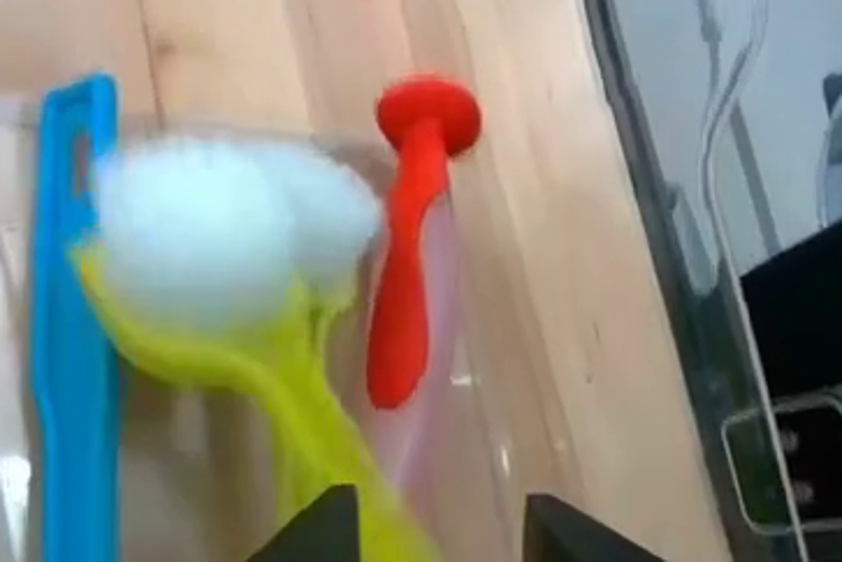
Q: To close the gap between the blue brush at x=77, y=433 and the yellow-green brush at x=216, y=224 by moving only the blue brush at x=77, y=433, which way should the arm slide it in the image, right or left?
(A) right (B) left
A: A
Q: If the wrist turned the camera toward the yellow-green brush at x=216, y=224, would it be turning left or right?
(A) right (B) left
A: B
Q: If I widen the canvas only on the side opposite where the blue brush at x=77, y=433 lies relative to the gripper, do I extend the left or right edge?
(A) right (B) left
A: A
